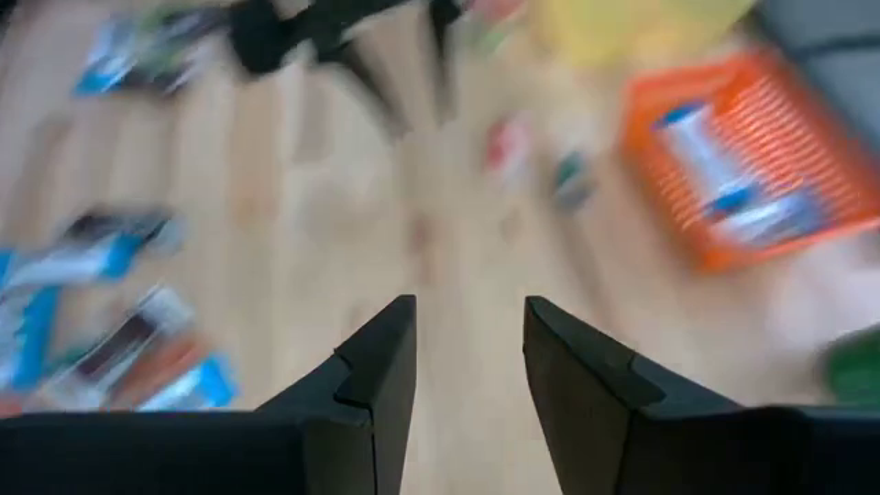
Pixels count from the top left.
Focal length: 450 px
The fingertips would draw level with the orange basket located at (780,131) after a forward move of 23.8 cm.
For the fingers to line up with the orange basket, the hand should shift 23.8 cm right.
